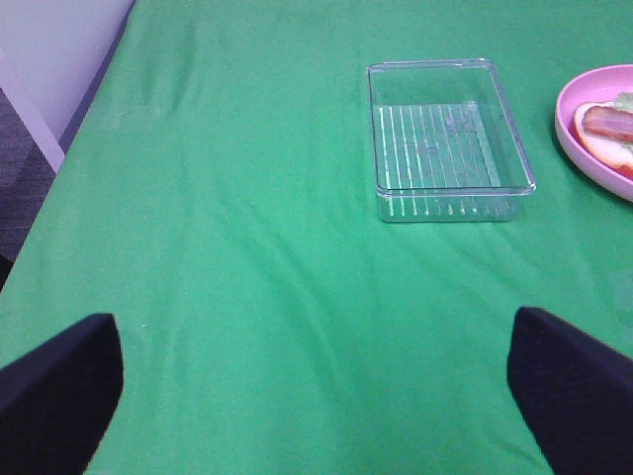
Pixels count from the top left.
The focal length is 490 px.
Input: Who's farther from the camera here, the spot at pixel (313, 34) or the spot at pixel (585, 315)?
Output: spot at pixel (313, 34)
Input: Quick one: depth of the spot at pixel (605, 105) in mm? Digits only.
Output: 521
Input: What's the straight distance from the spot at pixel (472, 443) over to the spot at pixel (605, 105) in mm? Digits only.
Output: 387
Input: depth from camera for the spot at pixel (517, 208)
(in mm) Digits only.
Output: 445
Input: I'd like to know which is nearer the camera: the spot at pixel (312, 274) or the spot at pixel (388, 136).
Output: spot at pixel (312, 274)
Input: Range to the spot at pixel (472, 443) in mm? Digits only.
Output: 331
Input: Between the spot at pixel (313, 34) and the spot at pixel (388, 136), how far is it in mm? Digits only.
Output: 229
